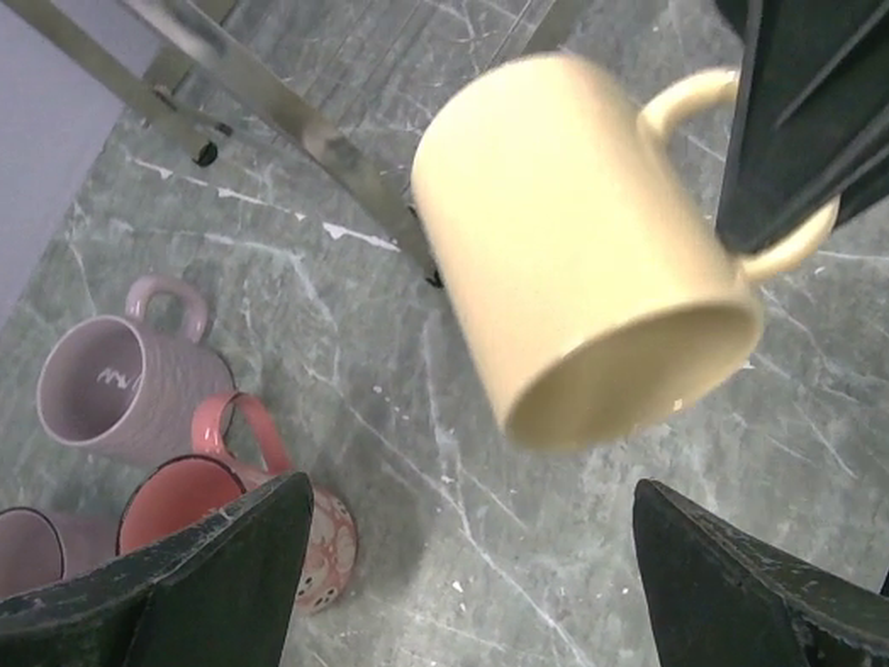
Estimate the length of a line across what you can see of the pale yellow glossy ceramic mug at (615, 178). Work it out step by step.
Real size ~ 11.2 cm
Opposite edges: (568, 54), (700, 398)
Apparent size = sqrt((700 - 568)**2 + (398 - 54)**2) = 368 px
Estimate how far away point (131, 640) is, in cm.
7.5
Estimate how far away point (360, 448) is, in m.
0.454
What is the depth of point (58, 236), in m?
0.600
